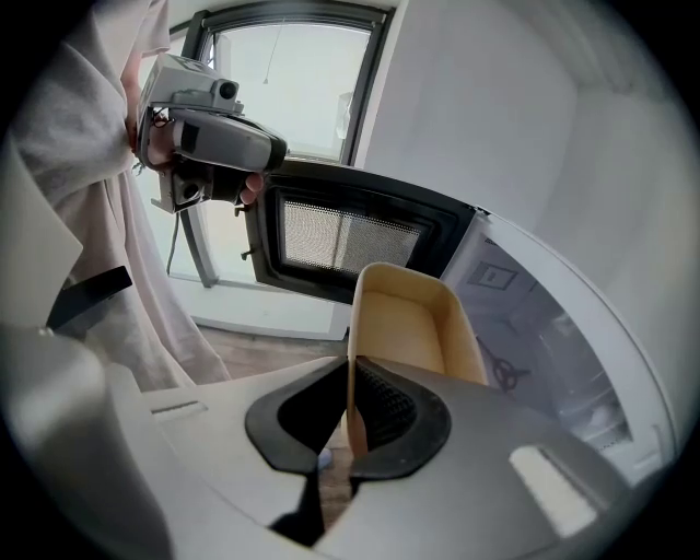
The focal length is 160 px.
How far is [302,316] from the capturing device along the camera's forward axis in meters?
1.003

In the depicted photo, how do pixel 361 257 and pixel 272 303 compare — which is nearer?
pixel 361 257

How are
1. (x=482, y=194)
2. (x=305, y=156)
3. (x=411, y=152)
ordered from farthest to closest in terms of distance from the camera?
(x=305, y=156)
(x=482, y=194)
(x=411, y=152)

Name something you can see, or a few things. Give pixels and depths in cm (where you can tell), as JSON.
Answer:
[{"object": "container", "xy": [407, 323], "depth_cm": 16.0}, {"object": "open microwave", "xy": [551, 327]}]

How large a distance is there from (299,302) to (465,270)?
1.011 meters

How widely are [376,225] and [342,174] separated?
0.089 meters

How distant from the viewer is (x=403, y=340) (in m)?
0.150

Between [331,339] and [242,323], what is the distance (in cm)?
57.6

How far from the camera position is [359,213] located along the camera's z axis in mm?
232

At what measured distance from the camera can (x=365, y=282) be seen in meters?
0.158

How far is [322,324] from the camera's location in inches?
38.57

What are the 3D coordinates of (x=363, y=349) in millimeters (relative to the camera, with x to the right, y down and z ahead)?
(10, 66, 138)

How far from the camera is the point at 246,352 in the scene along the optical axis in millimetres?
820

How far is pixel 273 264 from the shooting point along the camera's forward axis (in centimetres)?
29.9

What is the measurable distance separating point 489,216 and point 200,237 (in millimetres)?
1342

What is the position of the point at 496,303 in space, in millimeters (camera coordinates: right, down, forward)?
(350, 69, 322)

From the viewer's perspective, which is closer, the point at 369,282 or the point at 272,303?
the point at 369,282

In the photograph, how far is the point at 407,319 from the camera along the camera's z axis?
0.161 metres
